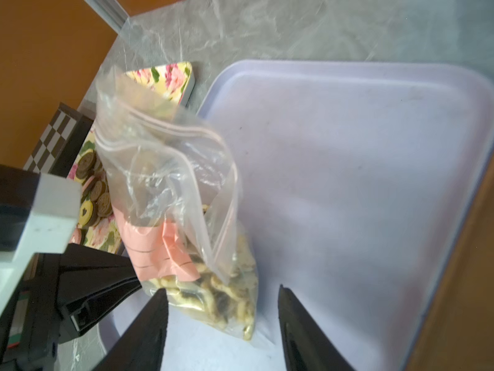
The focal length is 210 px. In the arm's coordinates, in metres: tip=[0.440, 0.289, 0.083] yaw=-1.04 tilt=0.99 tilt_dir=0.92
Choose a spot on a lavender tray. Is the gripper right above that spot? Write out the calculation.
Lavender tray: pixel (350, 160)
Going straight down, the gripper lands at: (271, 293)
Error right in the image ≈ 0.066 m
Error up in the image ≈ 0.082 m
Image right, in the arm's axes = (cos(yaw), sin(yaw)) = (cos(-1.04), sin(-1.04)) = (0.506, -0.862)
Image up, in the arm's axes = (-sin(yaw), cos(yaw)) = (0.862, 0.506)
Move = error right × image right + error up × image up = 0.066 × (0.506, -0.862) + 0.082 × (0.862, 0.506) = (0.104, -0.015) m
Target = tip + move = (0.440, 0.289) + (0.104, -0.015) = (0.544, 0.274) m
Length of the move = √(0.104² + (-0.015)²) = 0.105 m
Lined up (within 0.02 m)? 0.105 ≥ 0.02, so no
